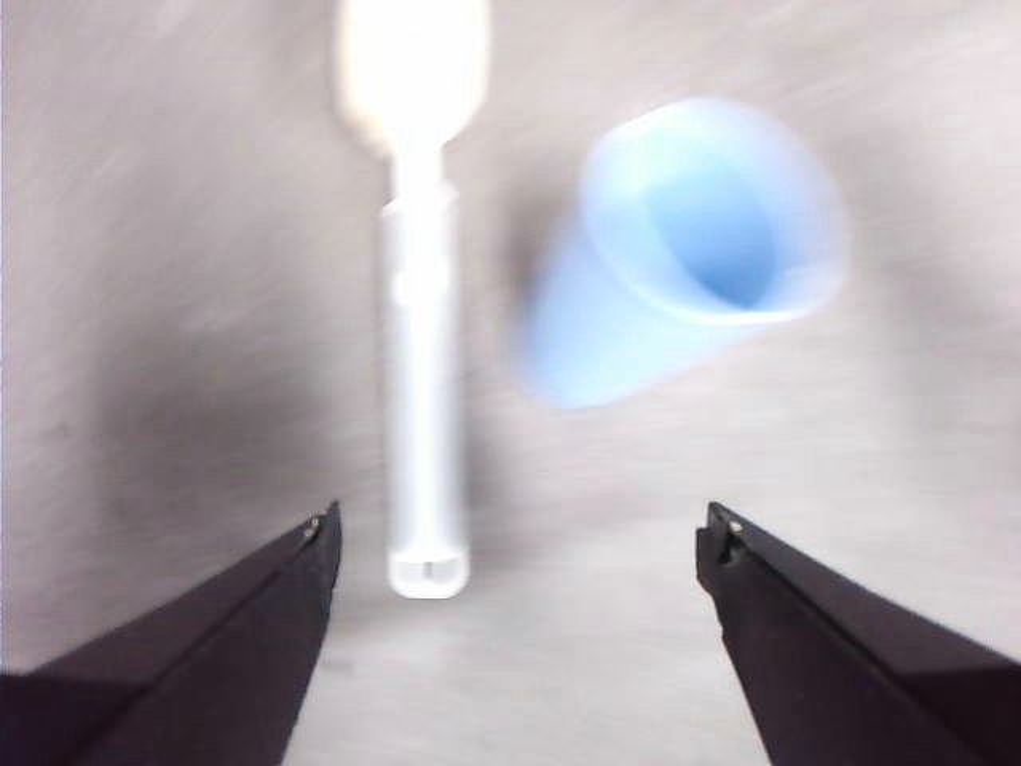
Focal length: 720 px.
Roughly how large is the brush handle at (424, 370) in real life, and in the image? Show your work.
Actual size: about 18.1 cm
Endpoints: (421, 186), (429, 597)
Size in the image = sqrt((429 - 421)^2 + (597 - 186)^2) = 411 px
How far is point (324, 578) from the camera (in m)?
0.12
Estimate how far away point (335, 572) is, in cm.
12.9
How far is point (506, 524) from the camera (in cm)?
29.2
